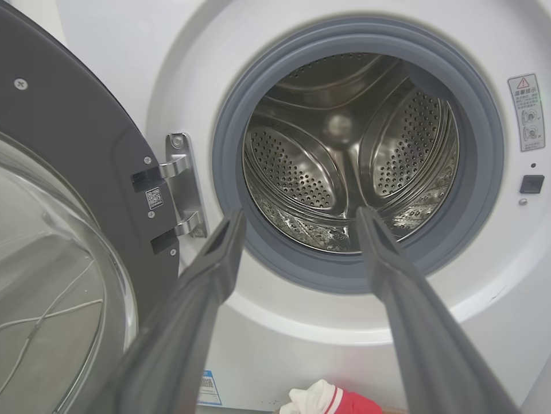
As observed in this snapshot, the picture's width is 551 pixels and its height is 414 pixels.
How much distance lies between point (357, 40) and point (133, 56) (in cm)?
22.9

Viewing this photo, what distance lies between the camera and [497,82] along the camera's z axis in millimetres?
253

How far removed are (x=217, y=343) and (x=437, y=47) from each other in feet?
1.64

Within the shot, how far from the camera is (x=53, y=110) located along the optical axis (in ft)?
0.75

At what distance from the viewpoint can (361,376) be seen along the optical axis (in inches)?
17.69

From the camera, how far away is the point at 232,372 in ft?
1.64

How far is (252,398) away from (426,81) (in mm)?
584

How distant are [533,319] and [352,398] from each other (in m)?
0.28

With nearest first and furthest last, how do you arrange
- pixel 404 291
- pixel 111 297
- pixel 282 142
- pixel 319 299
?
pixel 404 291 → pixel 111 297 → pixel 319 299 → pixel 282 142

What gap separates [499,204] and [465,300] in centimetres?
14.7

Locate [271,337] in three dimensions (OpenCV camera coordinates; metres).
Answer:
(-0.005, 0.202, 0.443)

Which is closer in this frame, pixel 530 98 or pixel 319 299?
pixel 530 98

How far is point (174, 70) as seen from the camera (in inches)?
12.08

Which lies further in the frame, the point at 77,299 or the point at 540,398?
the point at 540,398

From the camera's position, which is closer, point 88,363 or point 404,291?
point 404,291

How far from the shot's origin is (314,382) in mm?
476

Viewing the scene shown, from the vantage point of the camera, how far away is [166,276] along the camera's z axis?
34.6 cm

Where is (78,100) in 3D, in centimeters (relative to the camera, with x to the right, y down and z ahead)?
(-16.1, -8.8, 24.2)

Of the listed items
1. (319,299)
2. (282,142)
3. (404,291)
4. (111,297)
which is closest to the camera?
(404,291)

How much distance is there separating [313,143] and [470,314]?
525 mm

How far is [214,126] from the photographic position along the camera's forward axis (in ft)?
1.11

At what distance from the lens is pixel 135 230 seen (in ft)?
0.99

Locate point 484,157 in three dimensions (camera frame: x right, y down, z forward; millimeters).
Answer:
(231, -55, 285)
